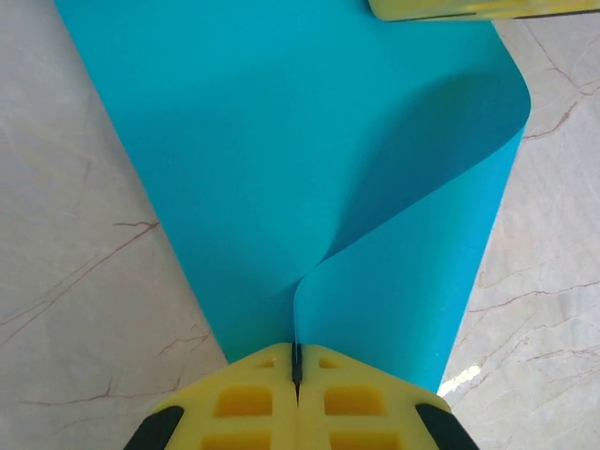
1. Pixel 27,63 is how far from the camera? I need it in centimeters.
6.9 centimeters
2. How far is it from pixel 410,335 over to pixel 307,272? I need it in centimeters.
3.7 centimeters
3. How far are pixel 27,63 and pixel 189,221 from each other? I need it in centimeters.
4.3 centimeters
4. distance pixel 504,125 and pixel 398,193
I need it in centimeters.
4.1 centimeters
5. How far back from the lens is pixel 307,272? I need it in centimeters.
9.3 centimeters
6. Pixel 410,335 — depth? I need it in centimeters.
10.4 centimeters
7. Pixel 189,221 further away than pixel 504,125? True or false?
False
